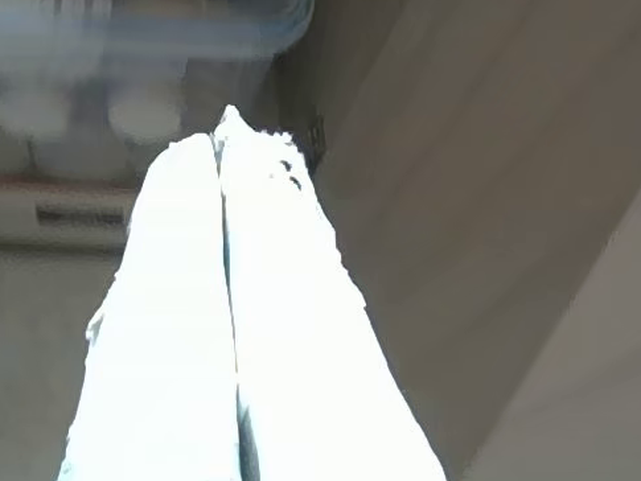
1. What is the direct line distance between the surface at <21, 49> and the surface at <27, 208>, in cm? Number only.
17.7
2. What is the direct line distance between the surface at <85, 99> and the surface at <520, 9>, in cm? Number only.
34.5
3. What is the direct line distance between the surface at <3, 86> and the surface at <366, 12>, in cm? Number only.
25.5
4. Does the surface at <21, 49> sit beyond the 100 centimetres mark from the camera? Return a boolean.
False
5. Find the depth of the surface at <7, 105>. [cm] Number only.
58.2
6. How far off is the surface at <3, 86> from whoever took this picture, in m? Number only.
0.565
